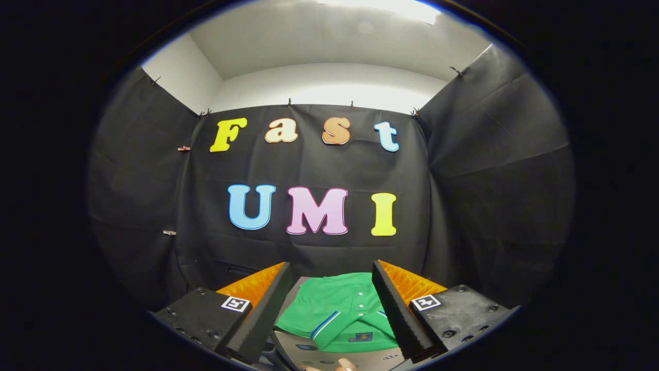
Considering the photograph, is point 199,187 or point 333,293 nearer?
point 333,293

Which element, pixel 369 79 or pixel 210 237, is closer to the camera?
pixel 210 237

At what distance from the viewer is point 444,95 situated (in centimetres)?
72.2

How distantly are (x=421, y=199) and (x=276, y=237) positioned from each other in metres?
0.93

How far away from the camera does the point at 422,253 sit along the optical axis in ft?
2.90

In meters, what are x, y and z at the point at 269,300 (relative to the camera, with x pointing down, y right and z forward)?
(0.075, -0.039, 0.077)

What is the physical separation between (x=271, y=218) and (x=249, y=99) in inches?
56.33

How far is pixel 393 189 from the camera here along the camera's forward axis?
101.6 centimetres

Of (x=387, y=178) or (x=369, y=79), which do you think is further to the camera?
(x=369, y=79)

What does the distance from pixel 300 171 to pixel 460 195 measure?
0.95m

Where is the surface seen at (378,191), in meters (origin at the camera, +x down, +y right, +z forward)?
(-0.008, 0.274, 1.014)

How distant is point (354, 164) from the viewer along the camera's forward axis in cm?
105.0

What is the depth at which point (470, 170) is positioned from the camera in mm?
653

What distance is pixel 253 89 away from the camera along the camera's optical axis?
1.38 m

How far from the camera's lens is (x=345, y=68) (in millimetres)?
1472

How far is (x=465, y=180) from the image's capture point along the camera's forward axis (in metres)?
0.69

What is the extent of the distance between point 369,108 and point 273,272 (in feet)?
4.66
